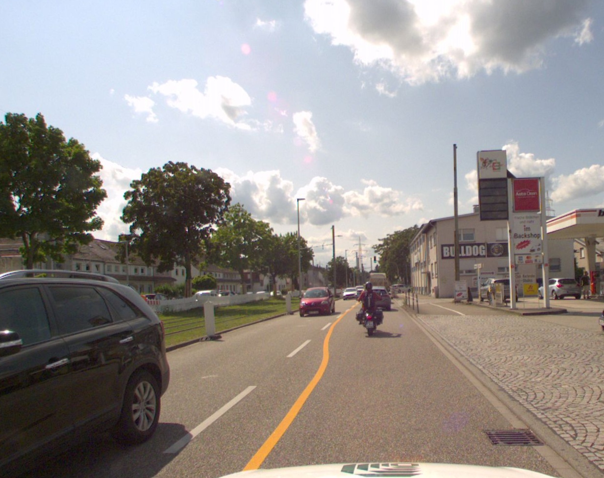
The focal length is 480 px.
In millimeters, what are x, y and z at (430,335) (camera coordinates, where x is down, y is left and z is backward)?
(2848, -3866, -13601)

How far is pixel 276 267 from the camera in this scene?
7130 centimetres

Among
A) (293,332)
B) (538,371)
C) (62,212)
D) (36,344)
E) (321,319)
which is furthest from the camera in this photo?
(62,212)

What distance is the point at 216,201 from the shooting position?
1595 inches

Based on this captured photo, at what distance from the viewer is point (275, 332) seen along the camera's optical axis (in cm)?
1623

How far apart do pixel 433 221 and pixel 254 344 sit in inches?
1373

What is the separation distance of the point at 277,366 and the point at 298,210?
3046 centimetres

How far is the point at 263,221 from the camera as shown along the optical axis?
61.8 meters

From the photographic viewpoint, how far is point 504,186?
2118 centimetres

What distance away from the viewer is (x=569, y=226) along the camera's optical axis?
79.9 ft

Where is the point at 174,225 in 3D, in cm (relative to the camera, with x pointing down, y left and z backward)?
(-95, 957, -3911)

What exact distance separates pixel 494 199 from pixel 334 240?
46270 millimetres

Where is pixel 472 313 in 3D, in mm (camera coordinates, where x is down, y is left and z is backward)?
(3348, -7851, -20710)

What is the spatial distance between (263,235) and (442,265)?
76.2 ft

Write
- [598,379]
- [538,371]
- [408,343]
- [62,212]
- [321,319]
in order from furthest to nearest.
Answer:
1. [62,212]
2. [321,319]
3. [408,343]
4. [538,371]
5. [598,379]

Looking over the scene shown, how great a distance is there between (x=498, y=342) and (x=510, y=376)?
12.9 ft

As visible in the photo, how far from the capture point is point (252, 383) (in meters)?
7.74

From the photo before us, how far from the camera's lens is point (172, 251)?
3717 centimetres

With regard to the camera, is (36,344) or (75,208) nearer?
(36,344)

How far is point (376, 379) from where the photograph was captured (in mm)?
7507

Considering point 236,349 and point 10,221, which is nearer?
point 236,349

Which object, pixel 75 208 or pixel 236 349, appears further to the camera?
pixel 75 208

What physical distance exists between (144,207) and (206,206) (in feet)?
14.9
